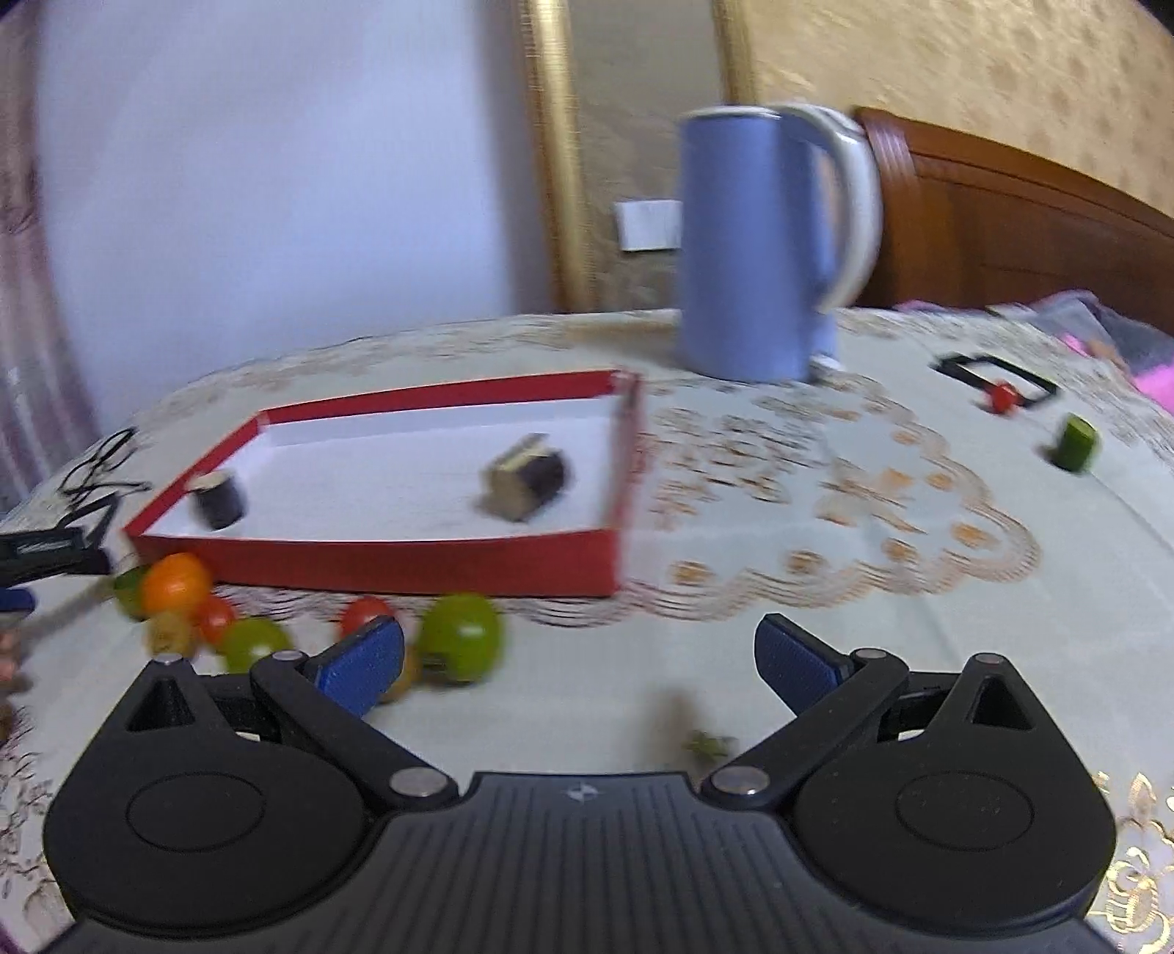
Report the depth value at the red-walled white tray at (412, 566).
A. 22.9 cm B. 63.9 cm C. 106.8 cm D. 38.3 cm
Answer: A
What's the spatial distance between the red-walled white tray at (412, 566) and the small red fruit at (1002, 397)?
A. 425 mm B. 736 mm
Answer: A
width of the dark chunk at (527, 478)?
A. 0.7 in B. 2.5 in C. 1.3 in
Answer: C
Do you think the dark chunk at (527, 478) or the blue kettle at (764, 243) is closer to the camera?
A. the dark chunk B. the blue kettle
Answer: A
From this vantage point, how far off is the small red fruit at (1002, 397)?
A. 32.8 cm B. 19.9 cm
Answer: A
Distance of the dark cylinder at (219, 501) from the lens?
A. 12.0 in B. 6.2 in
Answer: A
